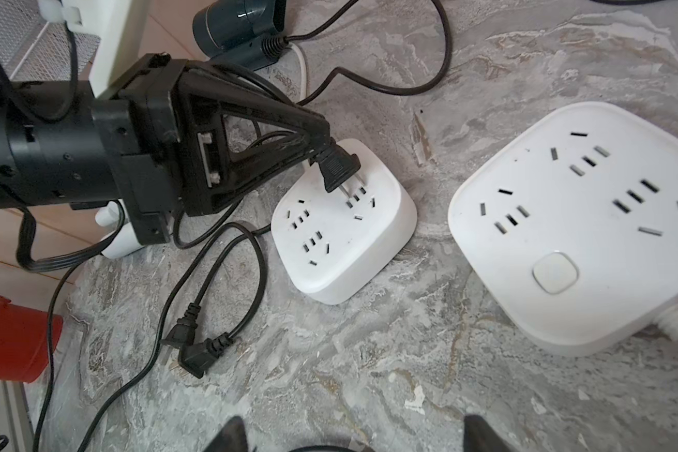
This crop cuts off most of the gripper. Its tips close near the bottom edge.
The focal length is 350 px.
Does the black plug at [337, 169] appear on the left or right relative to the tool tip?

left

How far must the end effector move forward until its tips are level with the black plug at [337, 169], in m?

0.156

